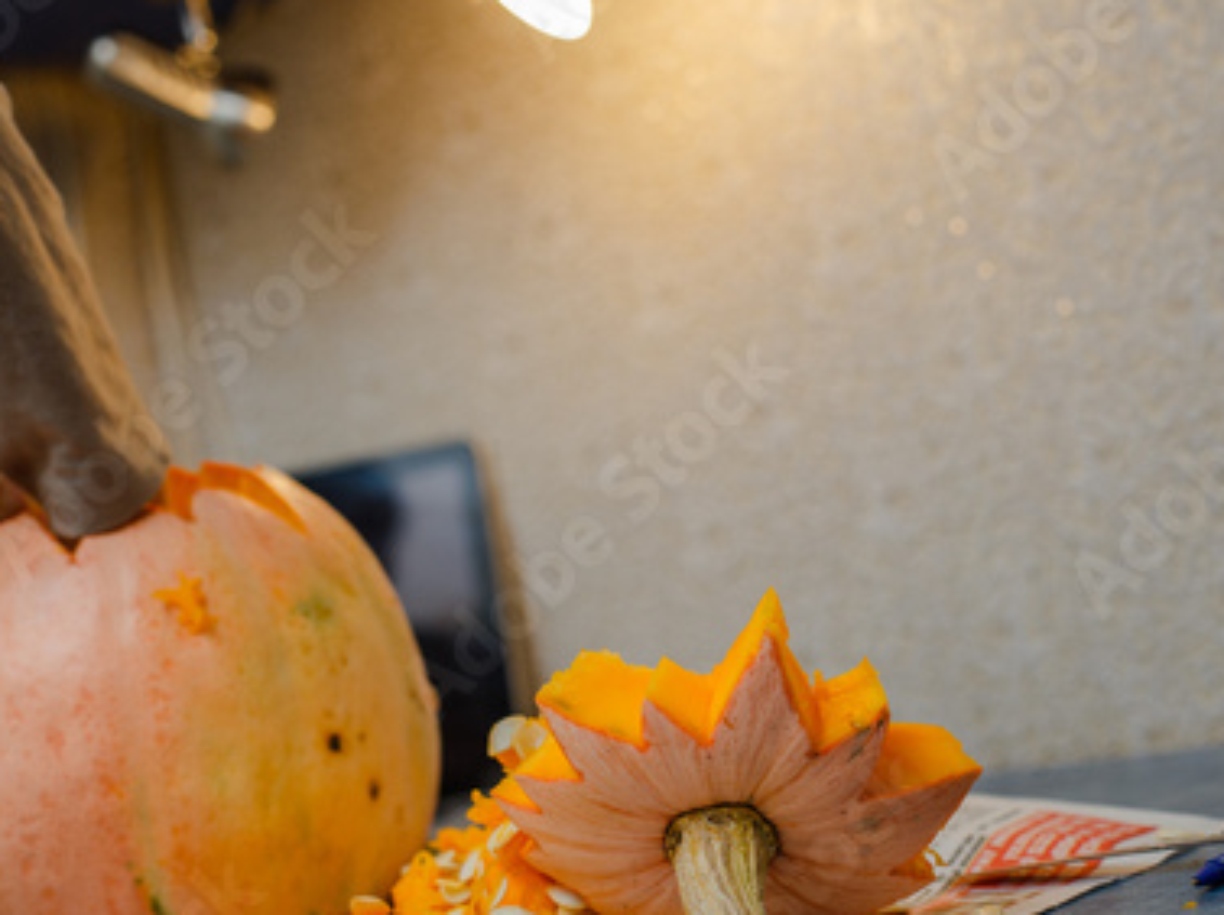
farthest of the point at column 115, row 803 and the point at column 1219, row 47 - The point at column 1219, row 47
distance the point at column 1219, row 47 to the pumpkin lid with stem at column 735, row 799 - 59.3 centimeters
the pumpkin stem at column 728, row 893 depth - 82.9 centimeters
